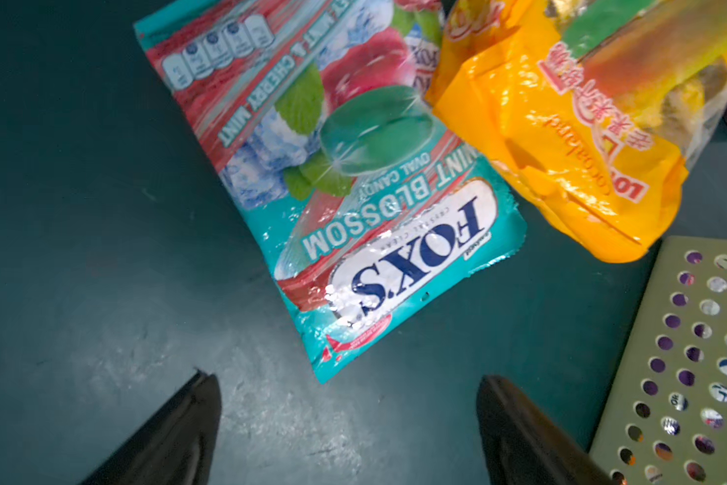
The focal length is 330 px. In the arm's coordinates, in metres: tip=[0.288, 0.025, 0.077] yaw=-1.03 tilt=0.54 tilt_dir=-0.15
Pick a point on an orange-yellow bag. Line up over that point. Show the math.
Orange-yellow bag: pixel (599, 29)
Going straight down, the gripper lands at: (307, 324)
Offset right in the picture: about 0.128 m
Offset up in the picture: about 0.120 m
Picture right, in the arm's axes = (cos(yaw), sin(yaw)) = (cos(-1.03), sin(-1.03)) = (0.515, -0.857)
Picture up, in the arm's axes = (-sin(yaw), cos(yaw)) = (0.857, 0.515)
Move = offset right * picture right + offset up * picture up = 0.128 * (0.515, -0.857) + 0.120 * (0.857, 0.515) = (0.169, -0.048) m
New position = tip + move = (0.288, 0.025) + (0.169, -0.048) = (0.457, -0.023) m
Distance to move = sqrt(0.169^2 + (-0.048)^2) = 0.176 m
Lined up already (within 0.02 m)? 0.176 >= 0.02, so no
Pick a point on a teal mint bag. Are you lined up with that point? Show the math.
Teal mint bag: pixel (293, 54)
Going straight down, the gripper lands at: (307, 324)
Offset right in the picture: about -0.006 m
Offset up in the picture: about 0.103 m
Picture right, in the arm's axes = (cos(yaw), sin(yaw)) = (cos(-1.03), sin(-1.03)) = (0.515, -0.857)
Picture up, in the arm's axes = (-sin(yaw), cos(yaw)) = (0.857, 0.515)
Move = offset right * picture right + offset up * picture up = -0.006 * (0.515, -0.857) + 0.103 * (0.857, 0.515) = (0.085, 0.058) m
New position = tip + move = (0.288, 0.025) + (0.085, 0.058) = (0.373, 0.083) m
Distance to move = sqrt(0.085^2 + 0.058^2) = 0.103 m
Lined up (within 0.02 m)? 0.103 >= 0.02, so no
